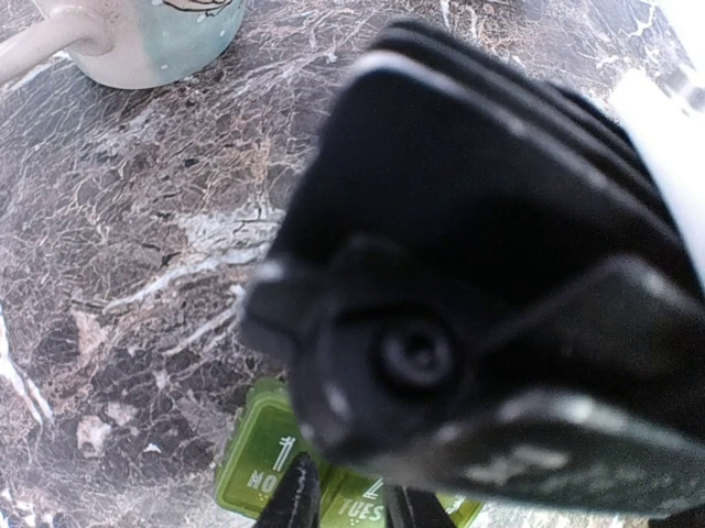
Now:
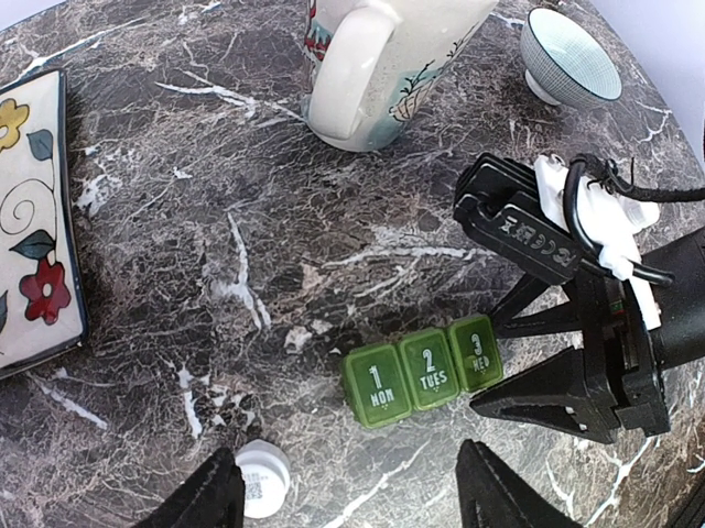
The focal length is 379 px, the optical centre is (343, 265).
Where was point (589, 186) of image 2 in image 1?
moved
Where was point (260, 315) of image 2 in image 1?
[36, 403]
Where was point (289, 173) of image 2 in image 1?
[47, 154]
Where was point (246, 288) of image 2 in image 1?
[10, 364]
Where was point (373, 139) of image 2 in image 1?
[166, 59]
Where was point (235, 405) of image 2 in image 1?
[49, 525]
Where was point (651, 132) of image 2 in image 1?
[640, 25]
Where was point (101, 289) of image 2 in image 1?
out of view
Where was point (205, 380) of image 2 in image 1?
[6, 495]
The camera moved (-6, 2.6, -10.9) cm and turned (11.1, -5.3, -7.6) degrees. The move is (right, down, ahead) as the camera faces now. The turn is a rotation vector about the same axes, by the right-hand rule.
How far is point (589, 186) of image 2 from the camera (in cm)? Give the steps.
In image 1: it moved, so can't triangulate
Depth ≈ 11.5 cm
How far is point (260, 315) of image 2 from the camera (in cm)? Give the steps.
In image 1: (36, 403)
Lens distortion: too large to triangulate
Depth ≈ 20.5 cm
